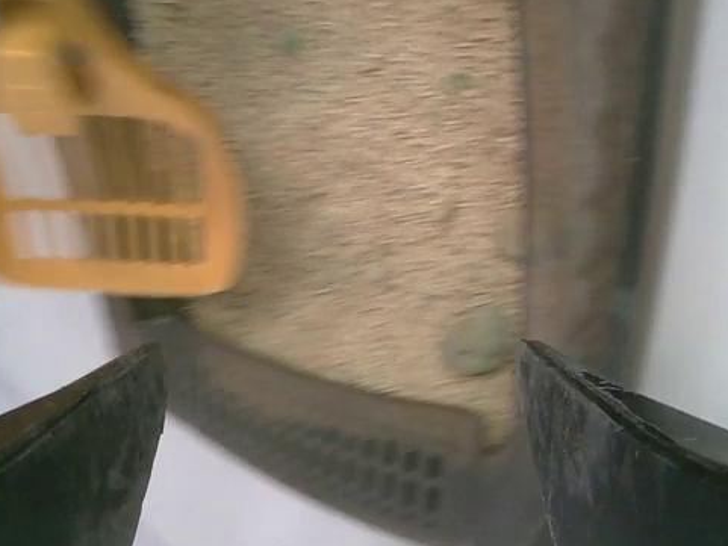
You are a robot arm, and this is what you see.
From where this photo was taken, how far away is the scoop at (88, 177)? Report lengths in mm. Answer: Roughly 212 mm.
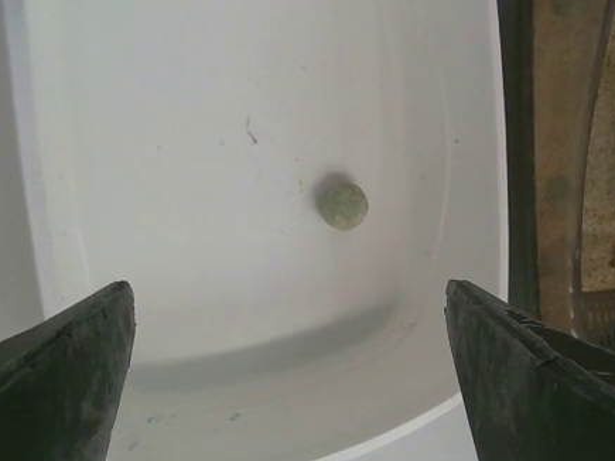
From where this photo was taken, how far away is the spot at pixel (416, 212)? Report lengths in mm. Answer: Roughly 405 mm.
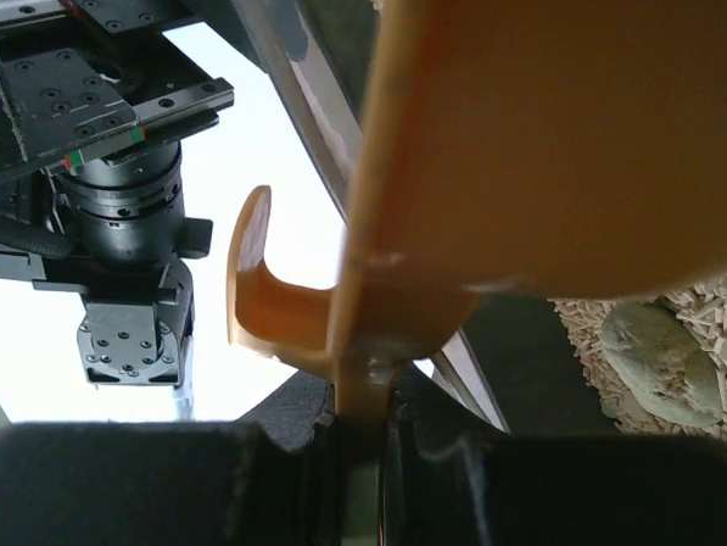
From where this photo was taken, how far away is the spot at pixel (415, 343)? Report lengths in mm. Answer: Roughly 88 mm.
